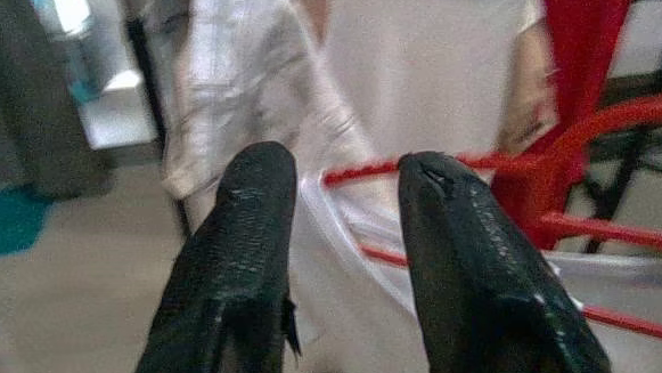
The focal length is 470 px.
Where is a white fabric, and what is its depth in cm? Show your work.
Pixel: (425, 25)
Opposite edges: (327, 28), (511, 59)
Size in the image = √((511 - 327)² + (59 - 28)²) = 187 px
True size ≈ 27.0 cm
Distance = focal length × true size / size in the image = 470 × 27.0 / 187 = 67.9 cm
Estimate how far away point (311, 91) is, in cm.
54.1
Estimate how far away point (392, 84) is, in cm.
68.5
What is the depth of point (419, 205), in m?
0.085
